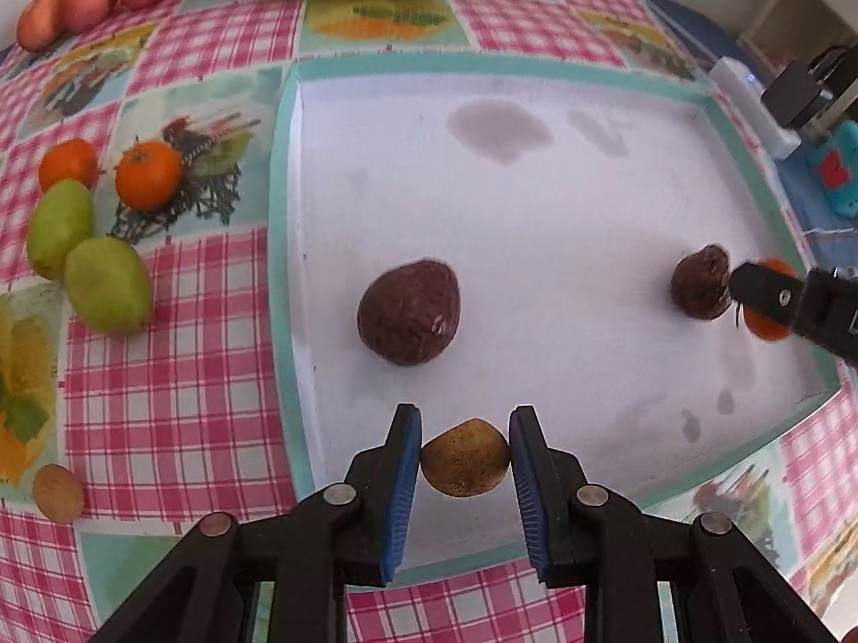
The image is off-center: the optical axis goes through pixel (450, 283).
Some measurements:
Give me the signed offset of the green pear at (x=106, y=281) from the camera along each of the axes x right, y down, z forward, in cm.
[-13.7, -1.0, 11.8]
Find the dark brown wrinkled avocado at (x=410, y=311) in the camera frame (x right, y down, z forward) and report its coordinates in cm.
[-1.7, 0.1, 13.8]
